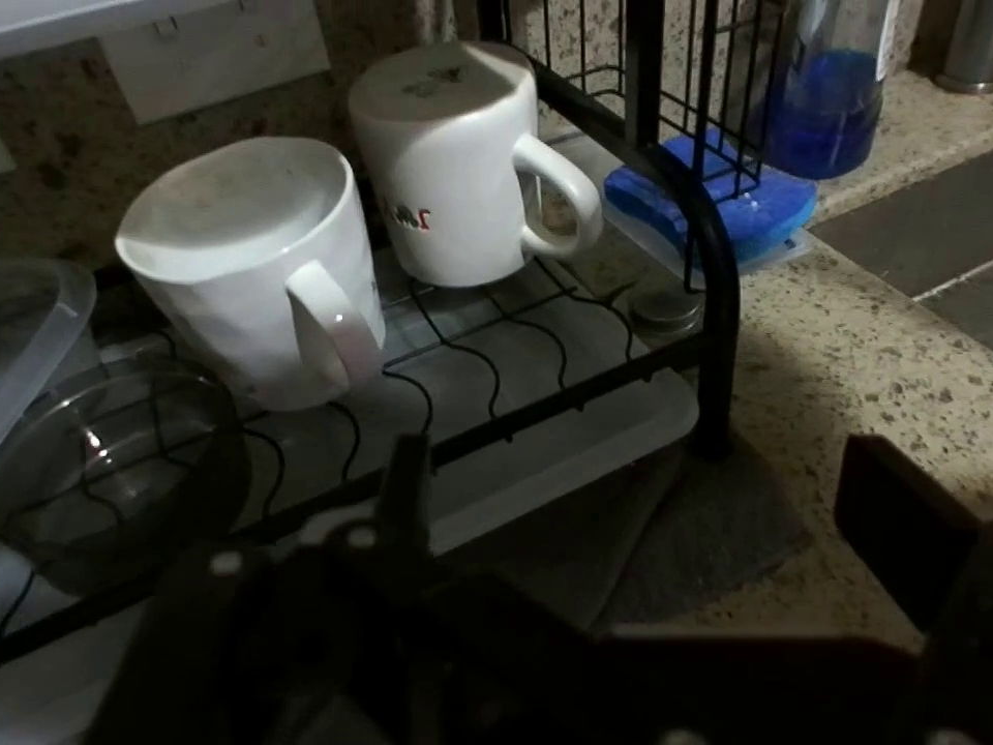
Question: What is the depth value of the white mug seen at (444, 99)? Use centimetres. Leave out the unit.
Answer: 36.9

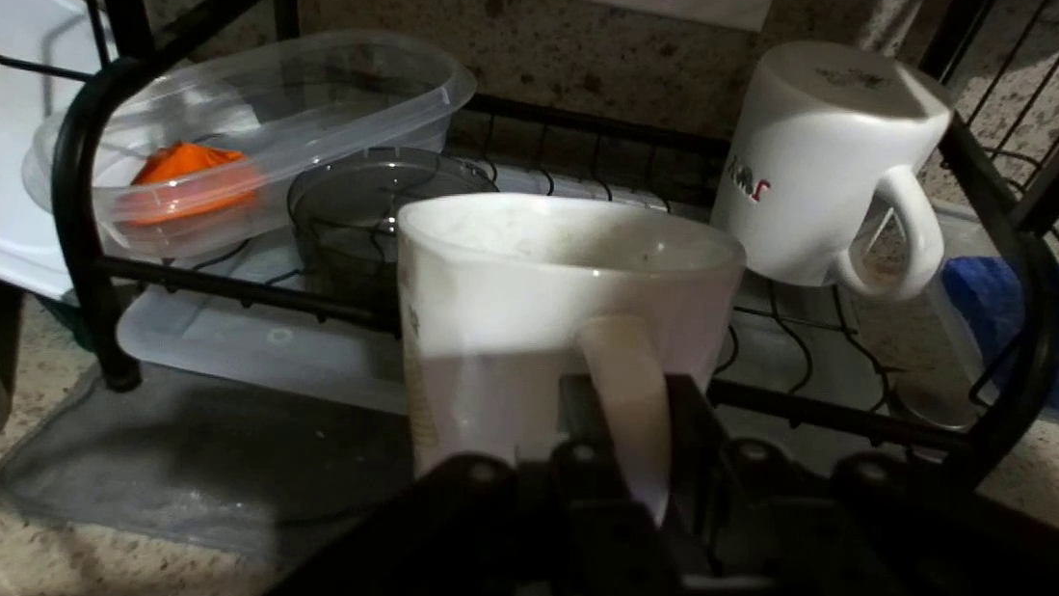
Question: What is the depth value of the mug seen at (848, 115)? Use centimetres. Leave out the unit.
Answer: 33.0

